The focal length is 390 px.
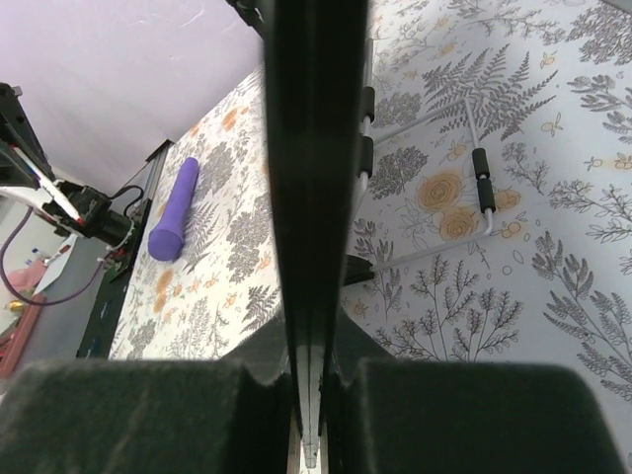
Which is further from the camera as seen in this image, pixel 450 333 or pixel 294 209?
pixel 450 333

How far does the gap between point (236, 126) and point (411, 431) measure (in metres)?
0.73

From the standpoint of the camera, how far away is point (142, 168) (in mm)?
1013

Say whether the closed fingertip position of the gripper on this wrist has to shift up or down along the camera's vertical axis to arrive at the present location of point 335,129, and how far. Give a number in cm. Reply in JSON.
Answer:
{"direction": "up", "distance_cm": 3.2}

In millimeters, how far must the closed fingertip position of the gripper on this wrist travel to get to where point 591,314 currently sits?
164

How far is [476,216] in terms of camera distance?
287mm

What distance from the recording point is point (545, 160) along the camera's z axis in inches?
10.77

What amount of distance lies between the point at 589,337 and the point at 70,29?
0.97 metres

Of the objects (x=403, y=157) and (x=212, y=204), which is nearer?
(x=403, y=157)

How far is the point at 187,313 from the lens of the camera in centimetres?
48.6

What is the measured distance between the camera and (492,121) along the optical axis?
1.061 ft

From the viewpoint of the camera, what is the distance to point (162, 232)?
0.57 meters

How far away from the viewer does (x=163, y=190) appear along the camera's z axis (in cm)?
80.6

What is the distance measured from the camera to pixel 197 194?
665 millimetres

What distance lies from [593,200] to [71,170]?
1.12 metres

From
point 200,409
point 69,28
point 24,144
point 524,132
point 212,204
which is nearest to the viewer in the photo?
point 200,409

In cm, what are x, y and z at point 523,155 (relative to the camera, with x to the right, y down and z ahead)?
(15.5, -6.4, 28.7)

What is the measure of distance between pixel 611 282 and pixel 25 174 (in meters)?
0.52

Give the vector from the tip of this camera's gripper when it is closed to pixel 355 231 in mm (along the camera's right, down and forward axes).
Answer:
(38, -28, 215)

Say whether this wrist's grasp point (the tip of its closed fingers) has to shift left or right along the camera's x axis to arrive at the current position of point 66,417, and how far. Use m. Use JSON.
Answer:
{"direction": "left", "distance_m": 0.019}

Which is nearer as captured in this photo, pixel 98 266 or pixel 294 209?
pixel 294 209

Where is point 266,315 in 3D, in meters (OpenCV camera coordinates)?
(-0.050, 0.073, 0.384)

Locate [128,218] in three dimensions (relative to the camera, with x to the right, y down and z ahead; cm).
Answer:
(-37.2, -4.5, 76.6)

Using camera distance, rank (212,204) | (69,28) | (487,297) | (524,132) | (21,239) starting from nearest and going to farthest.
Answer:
(487,297) < (524,132) < (212,204) < (69,28) < (21,239)

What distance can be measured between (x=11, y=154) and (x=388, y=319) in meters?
0.42

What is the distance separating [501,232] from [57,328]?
86.9 centimetres

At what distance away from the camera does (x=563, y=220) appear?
0.24 meters
